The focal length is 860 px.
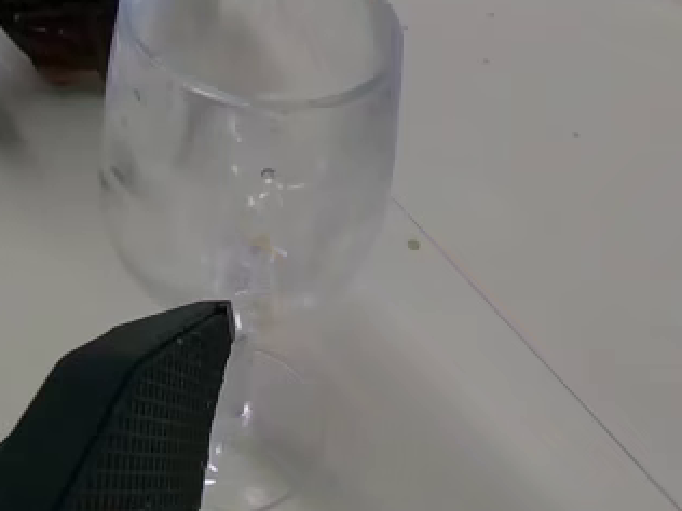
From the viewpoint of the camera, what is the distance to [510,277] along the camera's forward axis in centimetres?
36.9

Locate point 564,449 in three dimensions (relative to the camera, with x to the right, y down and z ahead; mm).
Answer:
(85, 74, 318)

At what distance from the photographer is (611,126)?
1.474ft

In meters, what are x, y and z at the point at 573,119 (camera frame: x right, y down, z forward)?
(0.125, -0.073, 0.448)

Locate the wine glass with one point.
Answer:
[251, 119]

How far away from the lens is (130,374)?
0.254 ft

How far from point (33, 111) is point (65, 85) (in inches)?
0.83

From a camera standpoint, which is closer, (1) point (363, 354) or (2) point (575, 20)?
(1) point (363, 354)

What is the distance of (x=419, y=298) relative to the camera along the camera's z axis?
353 mm

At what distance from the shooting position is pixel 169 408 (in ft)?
0.28

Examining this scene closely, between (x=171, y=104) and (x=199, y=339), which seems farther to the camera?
(x=171, y=104)

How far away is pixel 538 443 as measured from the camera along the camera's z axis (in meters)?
0.32

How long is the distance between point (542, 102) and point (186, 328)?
1.287 ft

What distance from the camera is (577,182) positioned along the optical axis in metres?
0.41

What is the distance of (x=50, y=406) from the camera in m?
0.07

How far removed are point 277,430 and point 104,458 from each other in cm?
24.0

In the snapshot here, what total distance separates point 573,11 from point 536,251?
0.21 m
